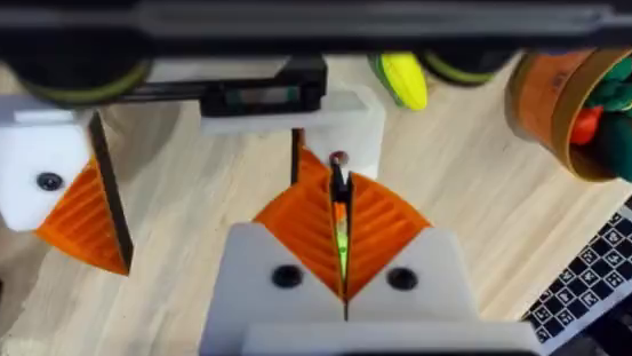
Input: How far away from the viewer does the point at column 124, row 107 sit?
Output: roughly 349mm
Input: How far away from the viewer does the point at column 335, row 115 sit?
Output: roughly 182mm
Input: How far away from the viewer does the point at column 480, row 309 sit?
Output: roughly 634mm
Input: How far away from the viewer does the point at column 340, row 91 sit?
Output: roughly 195mm
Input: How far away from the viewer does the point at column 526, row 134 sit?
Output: roughly 468mm
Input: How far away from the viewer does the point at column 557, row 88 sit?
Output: roughly 362mm
